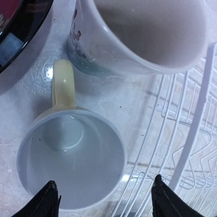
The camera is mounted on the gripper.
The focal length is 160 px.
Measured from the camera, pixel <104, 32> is 6.7 centimetres away.
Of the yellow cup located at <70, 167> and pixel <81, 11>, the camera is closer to pixel <81, 11>.
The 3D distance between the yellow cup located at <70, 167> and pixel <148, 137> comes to 13.5 centimetres.
